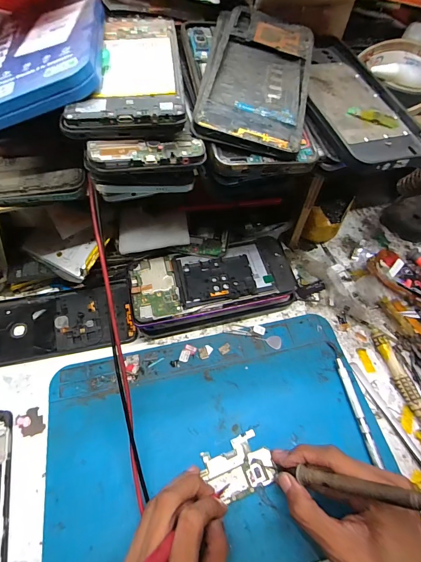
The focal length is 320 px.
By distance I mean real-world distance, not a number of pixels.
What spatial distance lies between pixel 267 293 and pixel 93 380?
193mm

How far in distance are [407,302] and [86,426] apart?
36.4 centimetres

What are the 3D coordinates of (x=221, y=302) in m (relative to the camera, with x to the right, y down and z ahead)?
(0.010, 0.020, 0.304)

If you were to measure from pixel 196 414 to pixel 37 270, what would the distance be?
223 millimetres

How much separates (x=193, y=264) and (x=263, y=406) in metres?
0.155

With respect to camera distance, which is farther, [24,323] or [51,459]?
[24,323]

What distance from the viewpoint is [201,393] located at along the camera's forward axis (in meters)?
0.309

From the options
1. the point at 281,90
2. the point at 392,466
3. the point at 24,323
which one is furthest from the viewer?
the point at 24,323

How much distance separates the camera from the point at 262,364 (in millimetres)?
324

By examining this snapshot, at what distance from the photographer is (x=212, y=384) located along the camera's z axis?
1.027 feet

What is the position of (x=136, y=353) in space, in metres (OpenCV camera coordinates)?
(-0.077, 0.075, 0.328)

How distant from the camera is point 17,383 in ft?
1.021

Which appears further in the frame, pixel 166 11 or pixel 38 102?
pixel 166 11

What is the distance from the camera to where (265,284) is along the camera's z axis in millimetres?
313

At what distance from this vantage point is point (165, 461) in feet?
0.908

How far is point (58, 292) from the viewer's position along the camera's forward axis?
363 mm

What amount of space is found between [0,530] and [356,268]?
16.73 inches

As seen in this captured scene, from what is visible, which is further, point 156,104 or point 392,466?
point 392,466

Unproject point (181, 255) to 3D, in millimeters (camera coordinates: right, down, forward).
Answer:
(-30, -26, 331)

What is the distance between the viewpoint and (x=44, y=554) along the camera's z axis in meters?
0.245

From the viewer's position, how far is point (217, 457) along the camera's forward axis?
0.912 feet

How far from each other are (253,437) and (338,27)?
39.4 centimetres

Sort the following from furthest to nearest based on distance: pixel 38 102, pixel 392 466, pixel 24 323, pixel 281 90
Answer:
1. pixel 24 323
2. pixel 392 466
3. pixel 281 90
4. pixel 38 102
